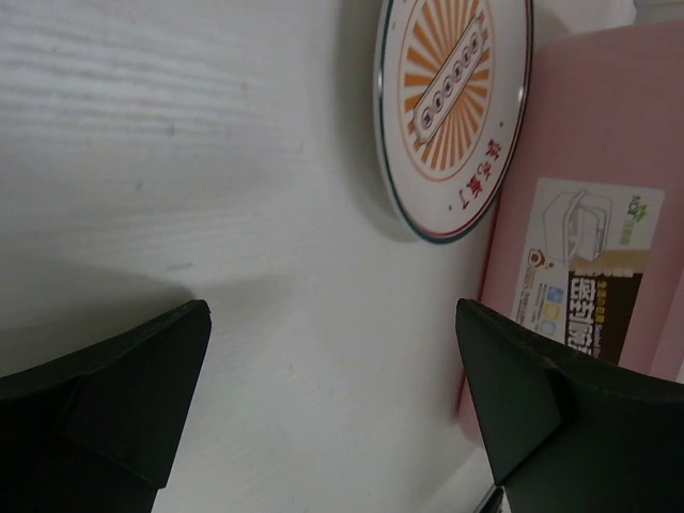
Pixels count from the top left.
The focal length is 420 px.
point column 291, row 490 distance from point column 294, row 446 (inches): 1
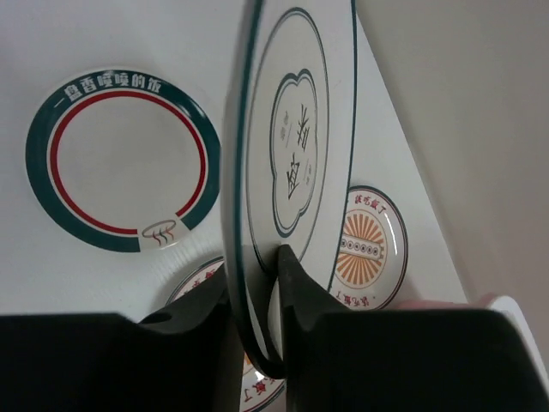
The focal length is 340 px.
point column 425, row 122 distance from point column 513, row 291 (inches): 12
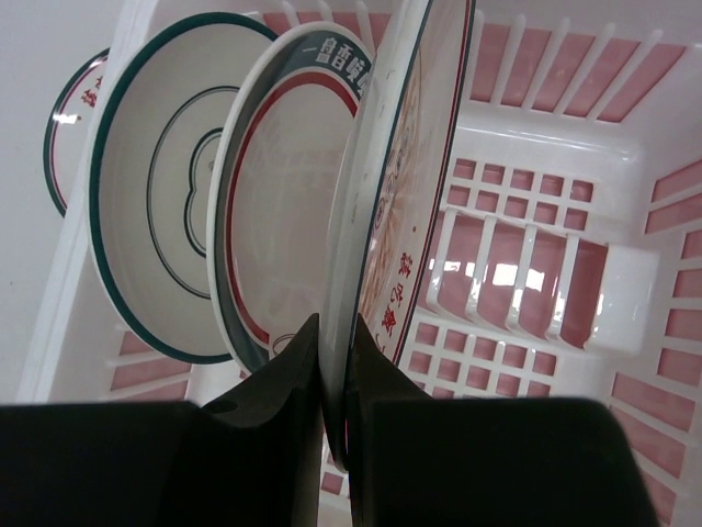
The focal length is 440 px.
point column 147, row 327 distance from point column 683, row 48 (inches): 11
